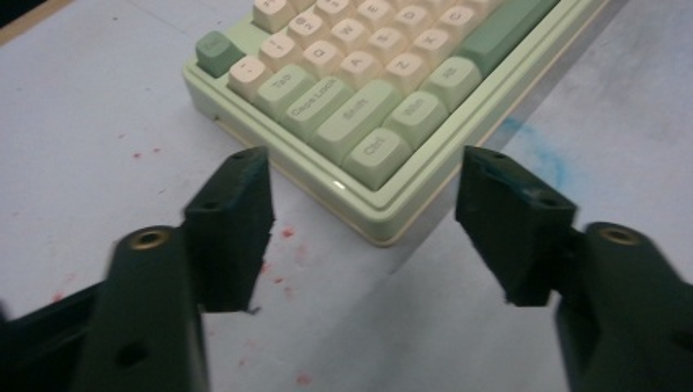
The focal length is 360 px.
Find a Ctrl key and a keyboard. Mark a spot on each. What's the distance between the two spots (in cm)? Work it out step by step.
Ctrl key: pixel (381, 152), depth ≈ 13.1 cm
Keyboard: pixel (365, 85), depth ≈ 15.0 cm
Offset across the image ≈ 3.1 cm
Depth offset = 15.0 − 13.1 = 1.9 cm
Straight-line distance = √(offset across the image² + depth offset²) = √(3.1² + 1.9²) = 3.6 cm
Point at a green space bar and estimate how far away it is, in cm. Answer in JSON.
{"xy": [510, 20], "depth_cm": 15.5}
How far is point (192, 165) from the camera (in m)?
0.19
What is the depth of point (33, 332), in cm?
6.1
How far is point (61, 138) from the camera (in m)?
0.22
